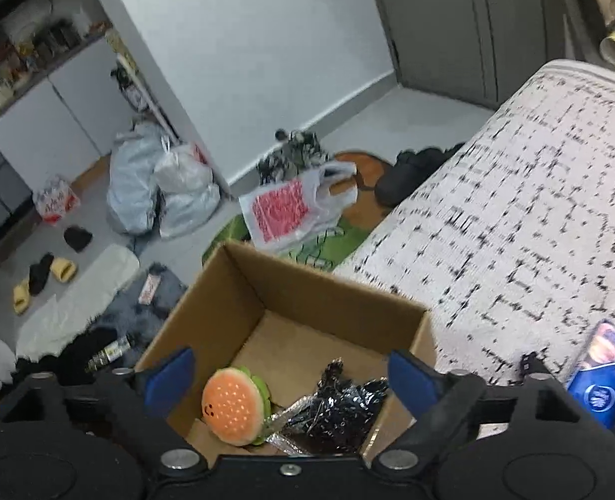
Estimate the true distance between the open cardboard box at <225, 283> and the bed at <529, 214>. A rough figure will do. -> 290 mm
Figure out the depth difference between the bed at <529, 214> and the closer open cardboard box at <225, 283>
A rough figure will do. -> 43 mm
Q: distance between the surface at <566, 28> and the surface at <339, 77>? A rough figure will do. -> 890 mm
Which sits closer to the camera, the surface at <339, 77> or the surface at <432, 226>, in this frame? -> the surface at <432, 226>
What is the true 3D distance from the surface at <428, 249> to the surface at <195, 129>? A rough figure will do. -> 1014 mm
I need to know: is the surface at <195, 129> over 500 mm from the camera? (Y/N) -> Y
In this image, which is closer: the surface at <428, 249> or the surface at <263, 85>? -> the surface at <428, 249>
How much distance separates the camera from the surface at <566, 28>? A rough figure will do. -> 767 mm
